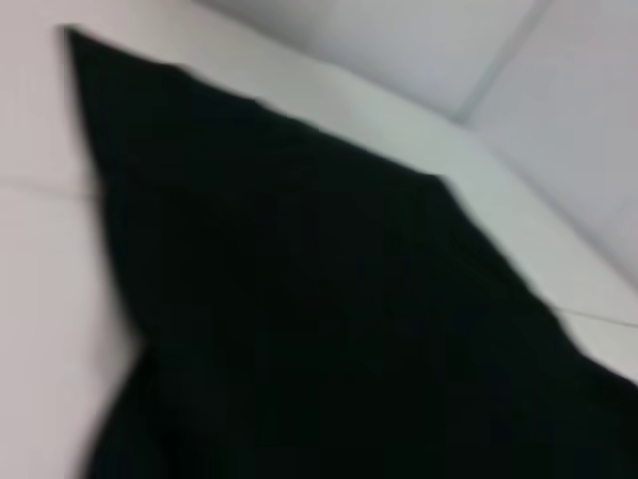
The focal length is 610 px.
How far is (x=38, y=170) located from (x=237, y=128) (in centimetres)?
27.5

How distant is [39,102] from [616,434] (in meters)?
0.57

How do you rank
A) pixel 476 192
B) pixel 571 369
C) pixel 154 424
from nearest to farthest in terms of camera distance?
pixel 154 424 < pixel 571 369 < pixel 476 192

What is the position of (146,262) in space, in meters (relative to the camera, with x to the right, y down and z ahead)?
(-0.104, 0.013, 0.383)

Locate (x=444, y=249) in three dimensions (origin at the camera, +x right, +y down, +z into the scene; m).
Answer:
(0.152, 0.008, 0.698)

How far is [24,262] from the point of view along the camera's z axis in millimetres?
329

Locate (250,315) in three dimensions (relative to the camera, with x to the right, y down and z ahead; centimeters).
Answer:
(-4.0, 4.8, 39.8)

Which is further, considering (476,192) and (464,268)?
(476,192)

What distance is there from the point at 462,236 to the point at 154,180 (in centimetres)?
44.1

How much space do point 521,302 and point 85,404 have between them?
54.6 cm

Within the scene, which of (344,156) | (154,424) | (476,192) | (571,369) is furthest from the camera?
(476,192)

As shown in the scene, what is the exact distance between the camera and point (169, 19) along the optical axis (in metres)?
0.82

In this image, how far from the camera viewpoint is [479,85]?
124.5cm

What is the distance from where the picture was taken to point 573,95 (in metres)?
1.12

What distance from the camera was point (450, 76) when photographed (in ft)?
4.02

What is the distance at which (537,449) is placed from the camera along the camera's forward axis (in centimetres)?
46.1

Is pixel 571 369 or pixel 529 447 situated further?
pixel 571 369

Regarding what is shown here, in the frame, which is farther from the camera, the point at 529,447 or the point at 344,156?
the point at 344,156

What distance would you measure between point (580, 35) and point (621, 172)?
26.8 cm

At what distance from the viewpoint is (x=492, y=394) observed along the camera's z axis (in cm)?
49.2

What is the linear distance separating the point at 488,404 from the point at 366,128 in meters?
0.56

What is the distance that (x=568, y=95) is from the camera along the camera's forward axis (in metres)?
1.13

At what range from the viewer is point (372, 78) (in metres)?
1.17
